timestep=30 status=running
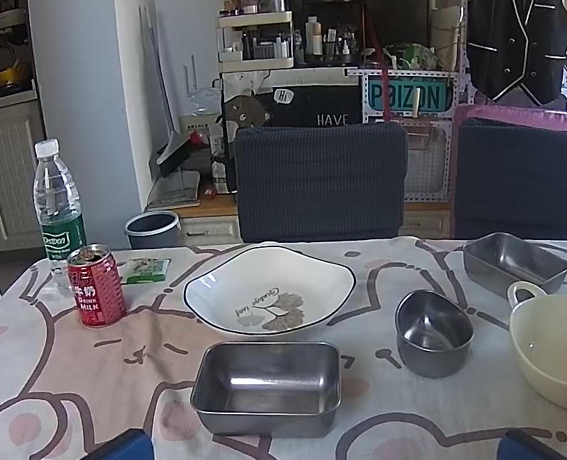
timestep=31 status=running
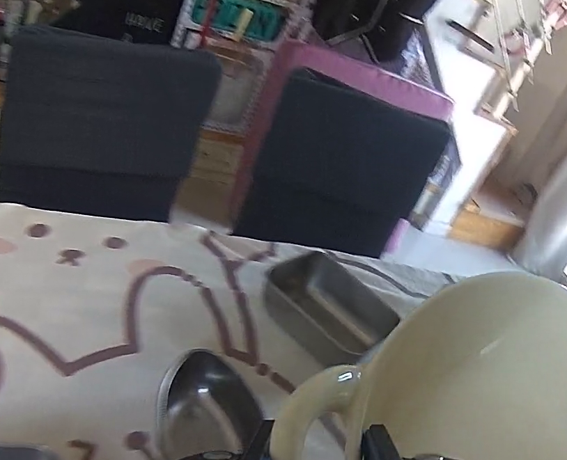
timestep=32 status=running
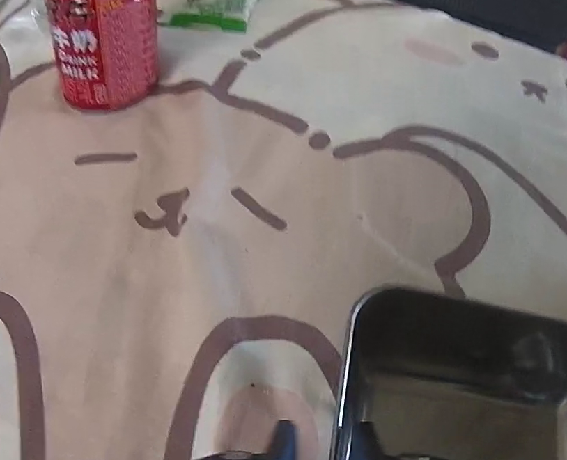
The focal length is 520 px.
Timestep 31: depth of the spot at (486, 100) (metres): 2.28
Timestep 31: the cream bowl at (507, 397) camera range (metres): 0.19
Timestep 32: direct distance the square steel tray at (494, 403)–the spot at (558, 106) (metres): 0.27
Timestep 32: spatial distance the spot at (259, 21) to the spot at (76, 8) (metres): 0.17
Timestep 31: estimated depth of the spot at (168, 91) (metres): 0.89
